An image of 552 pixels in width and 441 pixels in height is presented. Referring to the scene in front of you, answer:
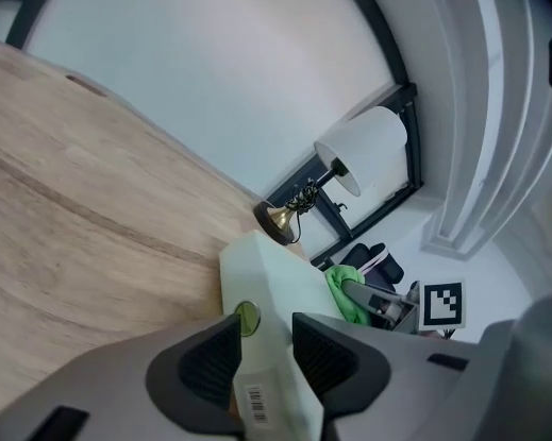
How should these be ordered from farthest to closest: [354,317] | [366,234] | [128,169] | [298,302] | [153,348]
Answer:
[366,234] → [354,317] → [128,169] → [298,302] → [153,348]

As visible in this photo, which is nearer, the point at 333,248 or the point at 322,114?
the point at 322,114

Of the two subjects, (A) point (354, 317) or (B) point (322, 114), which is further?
(B) point (322, 114)

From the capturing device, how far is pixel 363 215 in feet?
4.391

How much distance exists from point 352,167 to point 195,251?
0.296 metres

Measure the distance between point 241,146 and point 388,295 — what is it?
2.562 feet

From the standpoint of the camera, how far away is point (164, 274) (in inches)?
4.59

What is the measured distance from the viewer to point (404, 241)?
3.819 feet

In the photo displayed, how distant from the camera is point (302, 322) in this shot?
3.19 inches

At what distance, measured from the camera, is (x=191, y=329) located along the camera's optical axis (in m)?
0.063

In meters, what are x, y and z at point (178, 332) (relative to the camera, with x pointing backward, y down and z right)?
(-0.059, 0.053, -0.047)

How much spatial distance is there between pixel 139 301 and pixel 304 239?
1288mm

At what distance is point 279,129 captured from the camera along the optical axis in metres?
0.732

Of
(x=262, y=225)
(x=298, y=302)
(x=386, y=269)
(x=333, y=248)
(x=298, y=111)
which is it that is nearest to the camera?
(x=298, y=302)

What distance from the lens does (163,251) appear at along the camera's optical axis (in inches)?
5.16

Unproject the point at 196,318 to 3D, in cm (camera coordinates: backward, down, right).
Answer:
(-11.3, 8.3, -6.8)

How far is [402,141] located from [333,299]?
34.9cm

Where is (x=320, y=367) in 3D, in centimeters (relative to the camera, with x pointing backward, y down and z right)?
(-6.0, 7.2, 2.3)

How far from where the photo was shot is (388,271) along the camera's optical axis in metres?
1.080

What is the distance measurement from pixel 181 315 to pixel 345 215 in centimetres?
133.2

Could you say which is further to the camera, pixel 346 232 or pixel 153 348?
pixel 346 232

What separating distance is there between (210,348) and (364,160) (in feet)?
1.144

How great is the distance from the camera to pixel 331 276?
0.884ft
